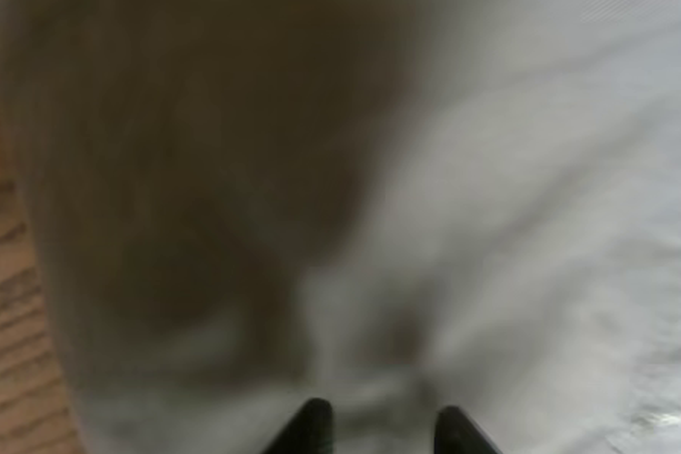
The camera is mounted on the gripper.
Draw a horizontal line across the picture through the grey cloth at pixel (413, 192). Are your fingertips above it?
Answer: no
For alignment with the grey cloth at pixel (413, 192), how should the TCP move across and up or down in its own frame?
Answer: 0.7 cm right, 3.4 cm up
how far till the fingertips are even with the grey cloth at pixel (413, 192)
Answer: 3.6 cm
